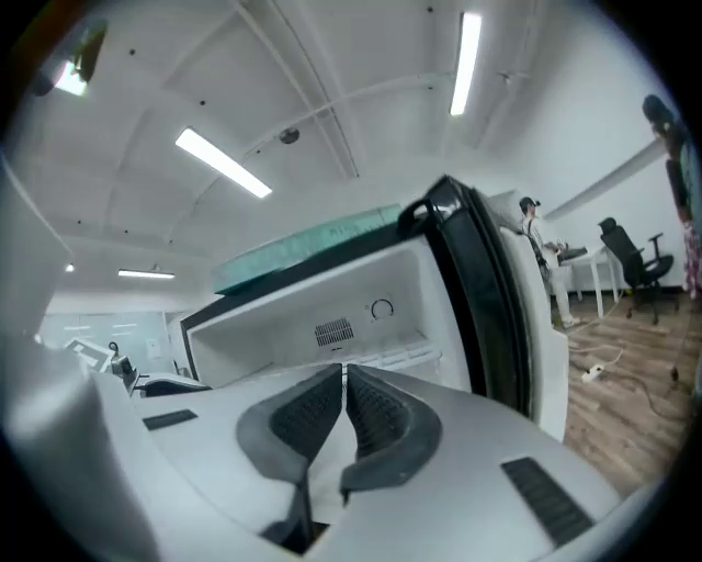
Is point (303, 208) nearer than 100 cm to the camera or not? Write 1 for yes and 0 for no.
0
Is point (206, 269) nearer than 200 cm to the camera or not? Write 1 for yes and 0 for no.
0
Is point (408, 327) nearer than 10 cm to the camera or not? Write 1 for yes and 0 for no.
0
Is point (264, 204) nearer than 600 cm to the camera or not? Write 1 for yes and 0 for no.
1
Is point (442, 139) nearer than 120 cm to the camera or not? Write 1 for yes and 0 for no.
0
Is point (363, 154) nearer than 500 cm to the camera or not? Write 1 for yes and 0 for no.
1
